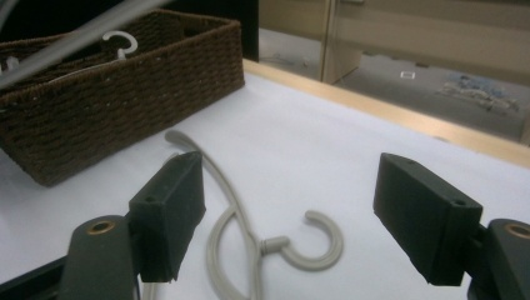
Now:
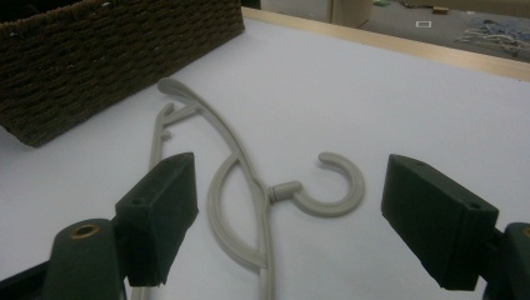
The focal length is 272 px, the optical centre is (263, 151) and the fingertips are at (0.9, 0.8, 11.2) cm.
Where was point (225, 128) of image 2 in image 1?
[224, 181]
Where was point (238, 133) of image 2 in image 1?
[235, 186]
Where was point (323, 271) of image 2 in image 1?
out of view
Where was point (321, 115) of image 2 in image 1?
[309, 174]
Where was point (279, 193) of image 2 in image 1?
[269, 246]
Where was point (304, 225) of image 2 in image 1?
[290, 278]
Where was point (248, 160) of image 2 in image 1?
[243, 213]
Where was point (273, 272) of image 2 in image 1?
out of view
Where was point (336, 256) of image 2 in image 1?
out of view
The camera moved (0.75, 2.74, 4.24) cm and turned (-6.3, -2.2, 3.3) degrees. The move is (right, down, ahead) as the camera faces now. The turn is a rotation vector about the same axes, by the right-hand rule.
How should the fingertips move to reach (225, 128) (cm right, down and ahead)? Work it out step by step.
In image 1: (224, 181)
Lens distortion: small
Corrected for the turn = (224, 181) rotated by (6.3, 2.2, -3.3) degrees = (236, 153)
Shift in y = 153 - 128 = 25 px
Pixels from centre = 153 - 151 = 2 px
Depth = (focal length × move down - pixels from centre × move ahead) / shift = (272 × 2.74 - 2 × 4.24) / 25 = (745.28 - 8.48) / 25 = 736.8 / 25 = 29.5 cm
Right of the camera = (x - centre x) × depth / focal length = (225 - 263) × 29.5 / 272 = -4.1 cm
Down from the camera = (y - centre y) × depth / focal length = (128 - 151) × 29.5 / 272 = -2.5 cm
From the fingertips = (right, down, depth) - fingertips = (-4.1, -2.5, 29.5) - (0.9, 0.8, 11.2) = (-5.0, -3.3, 18.3) cm
Between the fingers? no
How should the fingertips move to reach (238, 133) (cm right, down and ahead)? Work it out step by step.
In image 1: (235, 186)
Lens distortion: small
Corrected for the turn = (235, 186) rotated by (6.3, 2.2, -3.3) degrees = (247, 157)
Shift in y = 157 - 133 = 24 px
Pixels from centre = 157 - 151 = 6 px
Depth = (focal length × move down - pixels from centre × move ahead) / shift = (272 × 2.74 - 6 × 4.24) / 24 = (745.28 - 25.44) / 24 = 719.84 / 24 = 30.0 cm
Right of the camera = (x - centre x) × depth / focal length = (238 - 263) × 30.0 / 272 = -2.8 cm
Down from the camera = (y - centre y) × depth / focal length = (133 - 151) × 30.0 / 272 = -2.0 cm
From the fingertips = (right, down, depth) - fingertips = (-2.8, -2.0, 30.0) - (0.9, 0.8, 11.2) = (-3.7, -2.8, 18.8) cm
Between the fingers? no
